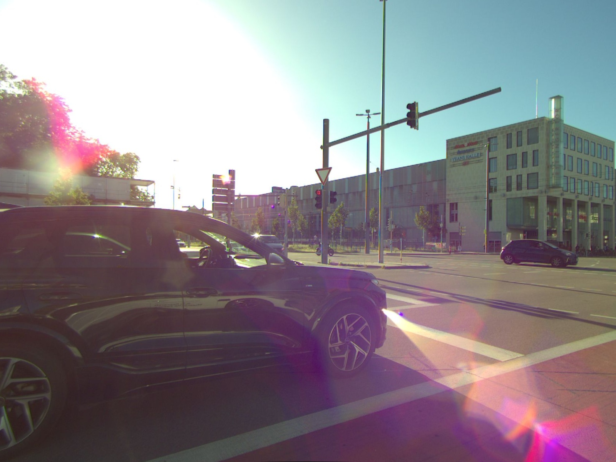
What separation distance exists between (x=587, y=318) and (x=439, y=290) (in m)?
3.43

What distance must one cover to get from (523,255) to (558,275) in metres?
8.28

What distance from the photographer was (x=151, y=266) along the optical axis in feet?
9.93

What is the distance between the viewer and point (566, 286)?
11309 millimetres

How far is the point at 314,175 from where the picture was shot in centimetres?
1646

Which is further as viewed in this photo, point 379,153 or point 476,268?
point 379,153

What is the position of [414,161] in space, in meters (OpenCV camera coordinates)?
(22.50, -13.99, 80.13)

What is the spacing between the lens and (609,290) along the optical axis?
420 inches

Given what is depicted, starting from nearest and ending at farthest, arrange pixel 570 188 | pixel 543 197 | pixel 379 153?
pixel 379 153, pixel 543 197, pixel 570 188

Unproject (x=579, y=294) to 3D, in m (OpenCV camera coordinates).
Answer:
(6.92, 1.56, 9.71)

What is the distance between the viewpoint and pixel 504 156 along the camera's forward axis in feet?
214

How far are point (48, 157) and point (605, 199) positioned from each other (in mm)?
93932

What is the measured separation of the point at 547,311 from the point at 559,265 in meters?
15.2

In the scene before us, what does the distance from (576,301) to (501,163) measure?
64115mm

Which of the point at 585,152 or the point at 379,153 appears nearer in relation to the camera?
the point at 379,153

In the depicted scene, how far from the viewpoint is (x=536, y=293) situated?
997 cm

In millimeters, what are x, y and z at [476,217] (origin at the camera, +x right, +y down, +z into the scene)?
(30470, -2302, 68722)

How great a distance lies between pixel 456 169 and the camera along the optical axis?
7219 centimetres

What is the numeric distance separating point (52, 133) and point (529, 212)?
238ft

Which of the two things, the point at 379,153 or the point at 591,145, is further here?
the point at 591,145

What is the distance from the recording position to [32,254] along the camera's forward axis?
2.67 meters

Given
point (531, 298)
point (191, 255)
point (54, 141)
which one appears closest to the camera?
point (191, 255)

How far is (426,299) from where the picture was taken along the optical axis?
8.44 m
